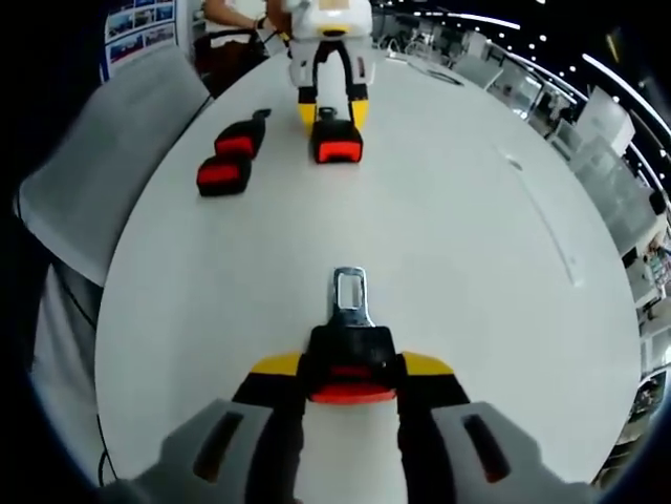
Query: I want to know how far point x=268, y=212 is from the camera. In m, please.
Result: About 0.186 metres from the camera.
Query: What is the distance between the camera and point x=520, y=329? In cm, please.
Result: Depth: 15.1 centimetres.
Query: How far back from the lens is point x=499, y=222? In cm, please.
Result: It's 21.4 centimetres away.
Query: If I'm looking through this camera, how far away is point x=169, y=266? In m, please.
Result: Estimated at 0.150 metres.
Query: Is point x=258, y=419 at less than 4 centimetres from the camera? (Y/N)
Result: N.
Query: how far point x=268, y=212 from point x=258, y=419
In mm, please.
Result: Close to 165 millimetres.
